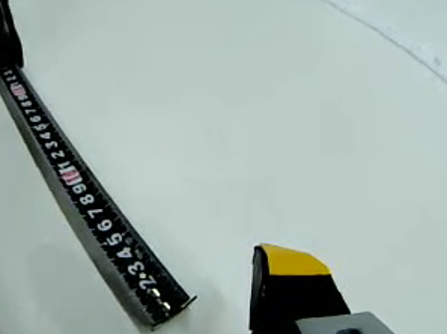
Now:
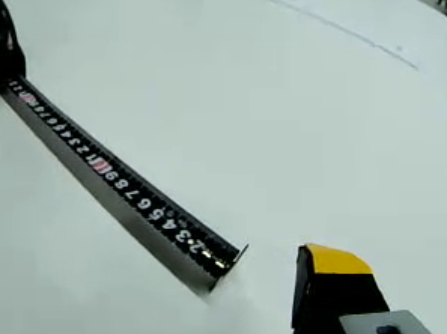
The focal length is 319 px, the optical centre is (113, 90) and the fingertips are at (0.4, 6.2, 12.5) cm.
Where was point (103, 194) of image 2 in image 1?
[67, 209]
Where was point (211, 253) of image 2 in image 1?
[161, 292]
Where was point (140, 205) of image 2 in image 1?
[100, 226]
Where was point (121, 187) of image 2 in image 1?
[85, 203]
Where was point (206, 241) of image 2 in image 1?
[159, 278]
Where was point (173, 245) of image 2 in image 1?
[122, 278]
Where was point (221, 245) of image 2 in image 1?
[172, 287]
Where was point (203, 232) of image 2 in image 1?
[157, 268]
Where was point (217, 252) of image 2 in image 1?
[167, 292]
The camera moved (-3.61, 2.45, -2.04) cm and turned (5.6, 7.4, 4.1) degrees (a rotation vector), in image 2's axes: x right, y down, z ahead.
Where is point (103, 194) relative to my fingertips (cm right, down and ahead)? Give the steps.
In image 1: (67, 209)
Lens distortion: small
Without the rotation = (67, 209) rotated by (-5.6, -7.4, -4.1) degrees = (31, 255)
Disparity in x = 31 − 103 = -72 px
Pixels from centre = 31 − 113 = -82 px
Depth = (focal length × move right − pixels from centre × move ahead) ÷ disparity = (319 × (-3.61) − (-82) × (-2.04)) ÷ (-72) = (-1151.59 − 167.28) ÷ (-72) = -1318.87 ÷ (-72) = 18.3 cm
Right of the camera ≈ -0.6 cm
Down from the camera ≈ 6.2 cm
Offset = (right, down, depth) − fingertips = (-0.6, 6.2, 18.3) − (0.4, 6.2, 12.5) = (-1.0, 0.0, 5.8) cm
Is that point where the fingertips would close? no
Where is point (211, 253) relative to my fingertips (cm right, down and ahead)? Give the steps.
In image 1: (161, 292)
Lens distortion: too large to triangulate
Estimated depth ≈ 13.9 cm
Right of the camera ≈ 4.9 cm
Down from the camera ≈ 8.1 cm
Offset = (right, down, depth) − fingertips = (4.9, 8.1, 13.9) − (0.4, 6.2, 12.5) = (4.5, 1.9, 1.4) cm
Is that point where the fingertips would close? no
